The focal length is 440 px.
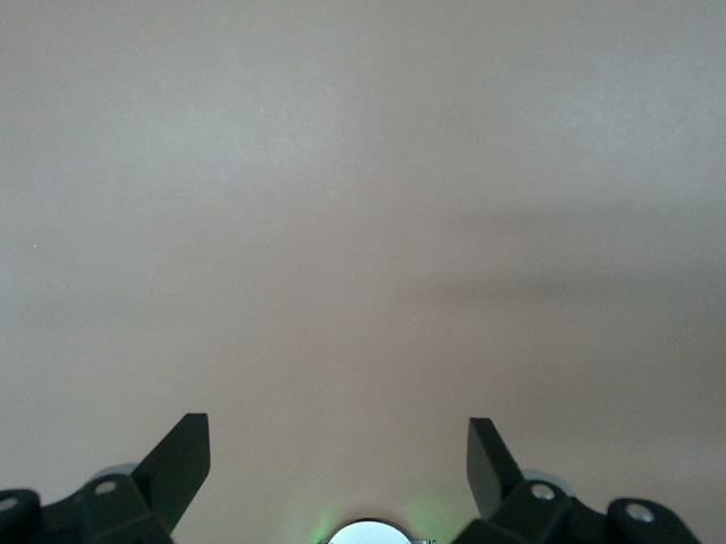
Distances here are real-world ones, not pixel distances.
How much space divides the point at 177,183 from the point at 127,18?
0.678ft

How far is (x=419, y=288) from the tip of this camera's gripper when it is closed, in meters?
0.455

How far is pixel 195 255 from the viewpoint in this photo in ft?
2.008

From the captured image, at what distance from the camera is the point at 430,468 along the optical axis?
2.213 ft

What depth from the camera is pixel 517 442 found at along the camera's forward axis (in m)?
0.657

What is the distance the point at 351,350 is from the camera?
0.635 m

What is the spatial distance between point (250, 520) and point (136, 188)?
545 millimetres

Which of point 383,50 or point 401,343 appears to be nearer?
point 383,50

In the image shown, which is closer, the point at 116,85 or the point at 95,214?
the point at 116,85

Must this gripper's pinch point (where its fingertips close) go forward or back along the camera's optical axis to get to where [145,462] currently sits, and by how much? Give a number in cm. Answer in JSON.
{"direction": "back", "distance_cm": 4.5}

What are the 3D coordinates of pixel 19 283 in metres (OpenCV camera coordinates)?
(-0.504, 0.010, 0.633)

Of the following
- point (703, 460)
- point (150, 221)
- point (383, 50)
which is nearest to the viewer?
point (383, 50)

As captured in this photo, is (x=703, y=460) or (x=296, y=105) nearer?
(x=296, y=105)

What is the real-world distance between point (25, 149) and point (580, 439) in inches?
34.84

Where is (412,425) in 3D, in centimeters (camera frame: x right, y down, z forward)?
(6.9, 22.3, 65.9)

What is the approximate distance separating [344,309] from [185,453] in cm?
48.9

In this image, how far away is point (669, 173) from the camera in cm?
55.9

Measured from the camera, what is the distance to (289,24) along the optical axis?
538 mm

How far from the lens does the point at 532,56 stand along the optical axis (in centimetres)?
53.4

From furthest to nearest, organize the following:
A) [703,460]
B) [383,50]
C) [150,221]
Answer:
1. [703,460]
2. [150,221]
3. [383,50]

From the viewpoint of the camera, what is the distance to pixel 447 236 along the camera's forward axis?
0.591m

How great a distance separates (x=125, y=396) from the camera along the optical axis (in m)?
0.669

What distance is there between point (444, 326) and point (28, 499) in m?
0.547

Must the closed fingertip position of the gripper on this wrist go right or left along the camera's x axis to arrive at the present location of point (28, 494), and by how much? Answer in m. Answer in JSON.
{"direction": "left", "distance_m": 0.076}

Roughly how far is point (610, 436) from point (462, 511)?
25.4 cm

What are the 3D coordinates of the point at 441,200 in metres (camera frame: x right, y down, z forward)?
(0.099, -0.101, 0.580)

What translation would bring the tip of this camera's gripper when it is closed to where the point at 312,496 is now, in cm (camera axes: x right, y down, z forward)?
(-7.6, 28.8, 53.1)
